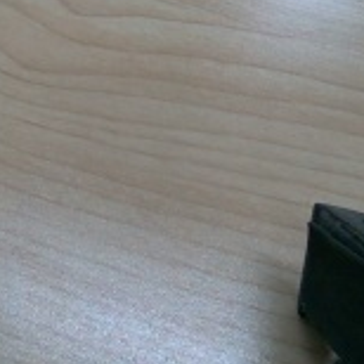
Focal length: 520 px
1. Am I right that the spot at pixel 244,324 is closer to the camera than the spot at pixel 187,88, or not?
Yep.
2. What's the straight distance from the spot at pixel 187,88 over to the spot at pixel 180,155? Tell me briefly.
Roughly 2.1 centimeters in a straight line.
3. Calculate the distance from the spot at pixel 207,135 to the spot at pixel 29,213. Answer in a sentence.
I get 4.8 centimeters.
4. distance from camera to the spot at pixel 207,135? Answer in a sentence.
The spot at pixel 207,135 sits about 13.3 centimeters away.
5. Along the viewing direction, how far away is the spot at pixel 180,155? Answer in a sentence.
I'd estimate 12.9 centimeters.
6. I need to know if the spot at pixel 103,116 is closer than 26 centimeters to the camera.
Yep.
